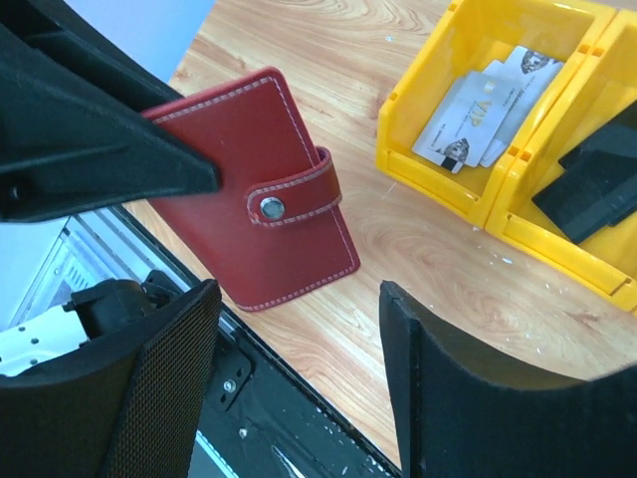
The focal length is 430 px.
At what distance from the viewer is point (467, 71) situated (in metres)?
0.420

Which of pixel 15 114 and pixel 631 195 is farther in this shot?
pixel 631 195

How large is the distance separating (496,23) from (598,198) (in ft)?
0.589

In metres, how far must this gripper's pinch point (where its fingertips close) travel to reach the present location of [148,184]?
0.072

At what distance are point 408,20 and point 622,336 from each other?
368mm

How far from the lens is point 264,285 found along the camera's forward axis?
0.660ft

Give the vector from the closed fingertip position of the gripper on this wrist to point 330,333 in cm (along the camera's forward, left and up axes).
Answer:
(29.1, -1.9, -7.8)

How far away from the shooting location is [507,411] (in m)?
0.050

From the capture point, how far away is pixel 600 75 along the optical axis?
32.9cm

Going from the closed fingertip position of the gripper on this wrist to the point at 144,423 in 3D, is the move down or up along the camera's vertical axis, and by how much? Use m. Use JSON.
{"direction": "down", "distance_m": 0.017}

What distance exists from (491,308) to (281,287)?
0.247 meters

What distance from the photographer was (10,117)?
139mm

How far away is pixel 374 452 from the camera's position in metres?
0.402

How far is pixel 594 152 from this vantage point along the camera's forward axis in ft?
1.165

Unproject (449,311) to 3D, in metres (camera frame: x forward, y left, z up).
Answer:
(0.394, -0.120, -0.066)

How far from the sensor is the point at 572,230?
1.143ft

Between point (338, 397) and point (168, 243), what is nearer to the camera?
point (338, 397)

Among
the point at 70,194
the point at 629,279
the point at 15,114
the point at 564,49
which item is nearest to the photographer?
the point at 15,114

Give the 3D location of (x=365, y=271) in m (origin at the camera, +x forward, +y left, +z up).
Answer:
(0.436, -0.048, -0.033)

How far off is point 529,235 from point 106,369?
334 mm

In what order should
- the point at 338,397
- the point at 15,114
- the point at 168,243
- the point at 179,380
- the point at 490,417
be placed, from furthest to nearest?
the point at 168,243
the point at 338,397
the point at 15,114
the point at 179,380
the point at 490,417

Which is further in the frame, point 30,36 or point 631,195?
point 631,195

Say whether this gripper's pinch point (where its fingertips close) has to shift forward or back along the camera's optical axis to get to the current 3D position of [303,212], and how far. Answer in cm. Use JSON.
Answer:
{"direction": "forward", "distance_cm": 2.9}

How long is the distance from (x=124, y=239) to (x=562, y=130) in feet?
1.781

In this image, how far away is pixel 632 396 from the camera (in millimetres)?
35

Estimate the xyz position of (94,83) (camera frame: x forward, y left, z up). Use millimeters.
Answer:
(152, 80, 56)

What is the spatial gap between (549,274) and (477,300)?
63mm
